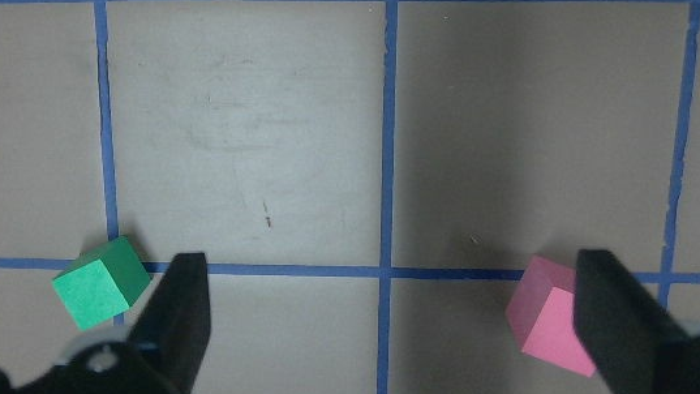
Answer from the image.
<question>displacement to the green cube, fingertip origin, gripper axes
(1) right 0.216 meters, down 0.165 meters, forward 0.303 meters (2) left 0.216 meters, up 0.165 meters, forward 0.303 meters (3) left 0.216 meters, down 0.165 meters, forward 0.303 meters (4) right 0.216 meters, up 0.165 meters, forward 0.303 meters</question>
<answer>(3) left 0.216 meters, down 0.165 meters, forward 0.303 meters</answer>
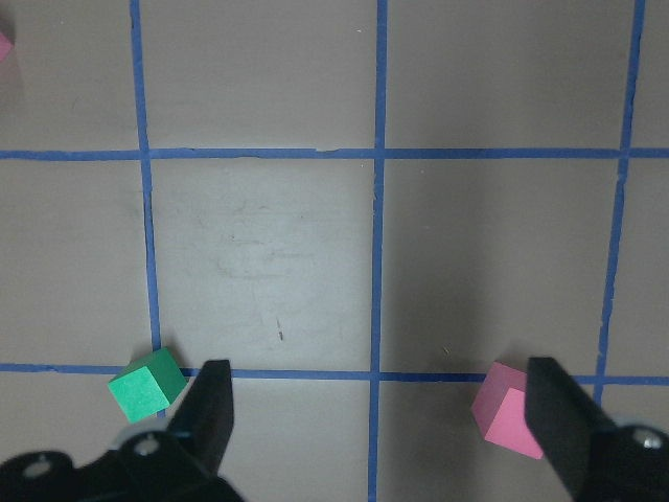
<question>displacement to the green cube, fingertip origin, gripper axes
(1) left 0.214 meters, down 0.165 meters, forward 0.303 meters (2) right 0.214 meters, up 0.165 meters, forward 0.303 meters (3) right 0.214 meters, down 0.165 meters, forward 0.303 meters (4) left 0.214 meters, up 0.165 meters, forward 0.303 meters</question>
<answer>(1) left 0.214 meters, down 0.165 meters, forward 0.303 meters</answer>
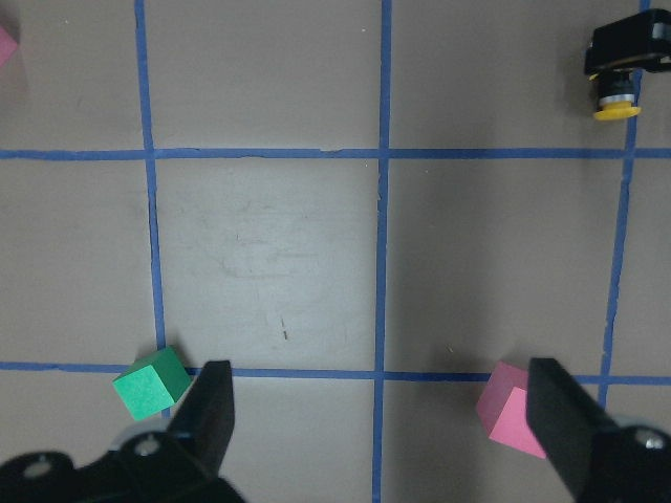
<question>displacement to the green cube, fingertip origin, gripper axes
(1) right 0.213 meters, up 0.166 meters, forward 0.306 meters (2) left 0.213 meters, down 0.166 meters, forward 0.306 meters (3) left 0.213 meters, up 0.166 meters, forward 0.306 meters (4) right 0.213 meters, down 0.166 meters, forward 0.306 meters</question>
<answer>(2) left 0.213 meters, down 0.166 meters, forward 0.306 meters</answer>
